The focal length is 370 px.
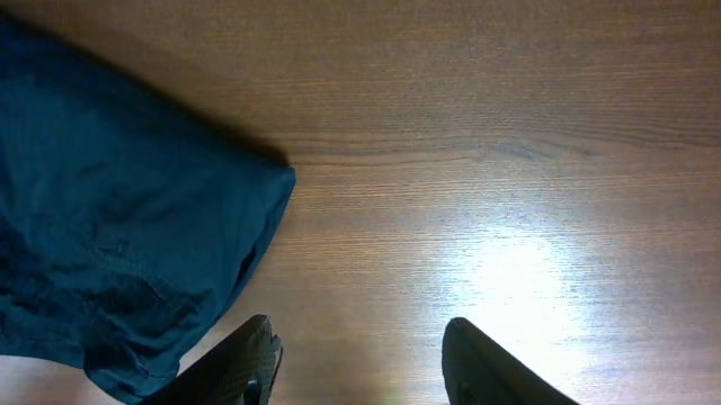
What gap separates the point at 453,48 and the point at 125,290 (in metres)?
0.356

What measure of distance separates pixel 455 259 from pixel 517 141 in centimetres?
12.0

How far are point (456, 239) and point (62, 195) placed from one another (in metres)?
0.345

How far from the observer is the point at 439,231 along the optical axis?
337 mm

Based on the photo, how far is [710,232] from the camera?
340 millimetres

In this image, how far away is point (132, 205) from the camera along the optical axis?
0.304 metres

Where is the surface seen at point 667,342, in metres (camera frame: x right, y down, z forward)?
(0.325, 0.148, 0.379)

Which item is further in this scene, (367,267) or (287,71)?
(367,267)

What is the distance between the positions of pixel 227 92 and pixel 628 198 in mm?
363

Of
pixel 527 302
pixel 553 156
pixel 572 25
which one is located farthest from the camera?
pixel 527 302

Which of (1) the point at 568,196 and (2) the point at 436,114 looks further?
(1) the point at 568,196

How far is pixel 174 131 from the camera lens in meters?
0.294

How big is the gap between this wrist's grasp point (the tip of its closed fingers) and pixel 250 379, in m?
0.028

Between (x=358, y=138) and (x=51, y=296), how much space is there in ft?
1.056

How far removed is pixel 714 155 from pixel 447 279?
25.5 cm

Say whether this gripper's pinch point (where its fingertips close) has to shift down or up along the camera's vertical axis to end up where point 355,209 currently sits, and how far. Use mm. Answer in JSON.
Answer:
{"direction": "up", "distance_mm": 27}

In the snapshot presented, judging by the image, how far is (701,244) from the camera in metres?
0.343

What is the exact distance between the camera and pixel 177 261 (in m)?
0.317

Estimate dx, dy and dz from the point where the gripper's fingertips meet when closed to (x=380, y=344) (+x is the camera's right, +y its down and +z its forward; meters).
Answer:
(0.024, 0.114, 0.283)

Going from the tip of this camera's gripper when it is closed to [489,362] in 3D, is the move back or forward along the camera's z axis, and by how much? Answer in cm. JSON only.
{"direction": "back", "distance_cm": 2.7}

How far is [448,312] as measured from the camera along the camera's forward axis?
0.366 metres

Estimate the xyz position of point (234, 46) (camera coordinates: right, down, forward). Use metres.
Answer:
(-0.096, -0.122, 0.286)

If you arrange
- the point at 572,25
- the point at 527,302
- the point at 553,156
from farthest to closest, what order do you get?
the point at 527,302 → the point at 553,156 → the point at 572,25

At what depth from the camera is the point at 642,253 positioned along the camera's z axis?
0.346 m

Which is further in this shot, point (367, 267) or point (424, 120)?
point (367, 267)

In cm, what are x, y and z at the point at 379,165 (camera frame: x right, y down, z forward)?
(1.9, -3.1, 31.7)

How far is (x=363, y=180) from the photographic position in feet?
1.054
